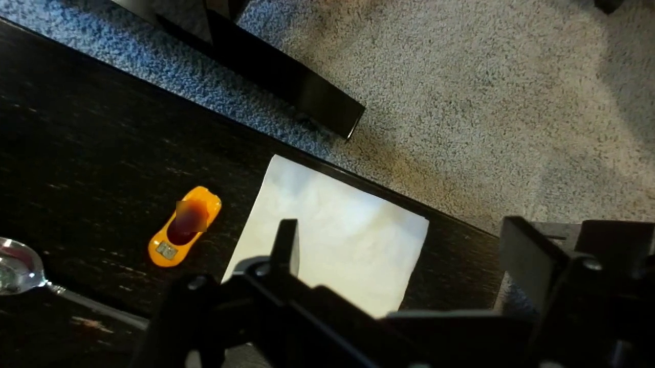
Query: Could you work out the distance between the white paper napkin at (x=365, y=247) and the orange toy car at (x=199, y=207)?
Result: Around 6.1 inches, point to point.
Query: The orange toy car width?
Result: Probably around 1.1 inches.
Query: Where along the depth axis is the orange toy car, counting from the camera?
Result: The orange toy car sits about 12.5 inches away.
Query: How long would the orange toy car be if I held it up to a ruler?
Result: Approximately 2.9 inches.
